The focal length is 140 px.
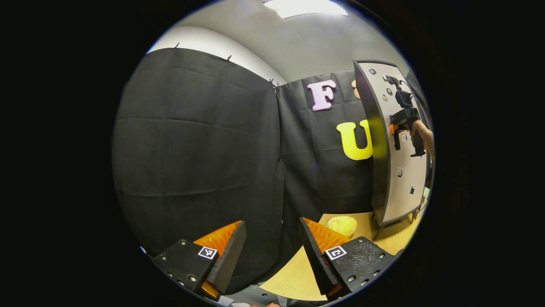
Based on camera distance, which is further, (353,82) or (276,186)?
(276,186)

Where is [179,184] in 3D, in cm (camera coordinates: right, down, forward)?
(-48.7, 17.6, 58.6)

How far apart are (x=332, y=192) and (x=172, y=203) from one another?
97.7 centimetres

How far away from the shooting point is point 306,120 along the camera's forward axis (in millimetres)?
941

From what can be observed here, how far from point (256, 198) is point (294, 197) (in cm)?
29.1

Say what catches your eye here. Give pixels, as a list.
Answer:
- wooden table (298,277)
- yellow melon (342,225)
- sticker-covered cabinet door (400,170)

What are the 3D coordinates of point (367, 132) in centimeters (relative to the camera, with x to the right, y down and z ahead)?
(60.2, -16.4, 67.9)

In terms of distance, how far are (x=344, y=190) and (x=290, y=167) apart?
452mm

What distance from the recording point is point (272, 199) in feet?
3.451

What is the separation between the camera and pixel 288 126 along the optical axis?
1.037 m

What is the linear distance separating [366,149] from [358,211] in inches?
19.02

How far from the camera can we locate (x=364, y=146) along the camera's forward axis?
0.697m

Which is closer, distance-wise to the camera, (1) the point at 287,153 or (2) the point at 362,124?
(2) the point at 362,124

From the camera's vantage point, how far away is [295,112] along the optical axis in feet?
3.323

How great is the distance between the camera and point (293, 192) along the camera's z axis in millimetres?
1007

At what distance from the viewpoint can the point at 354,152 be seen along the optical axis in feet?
2.384

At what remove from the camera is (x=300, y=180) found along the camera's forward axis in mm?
978

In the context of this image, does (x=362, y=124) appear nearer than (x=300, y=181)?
Yes
